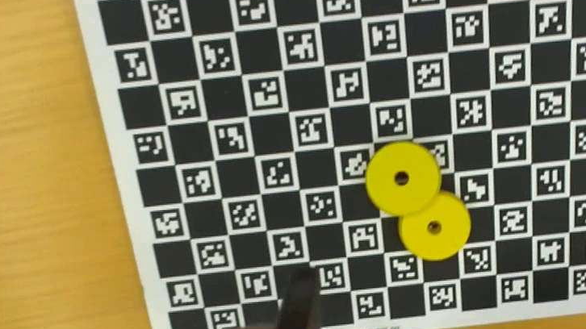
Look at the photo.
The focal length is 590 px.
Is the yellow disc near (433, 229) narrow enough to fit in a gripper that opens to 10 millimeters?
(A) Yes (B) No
B
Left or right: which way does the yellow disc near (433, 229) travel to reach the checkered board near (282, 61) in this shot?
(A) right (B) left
B
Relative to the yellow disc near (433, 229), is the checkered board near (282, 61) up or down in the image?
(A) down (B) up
B
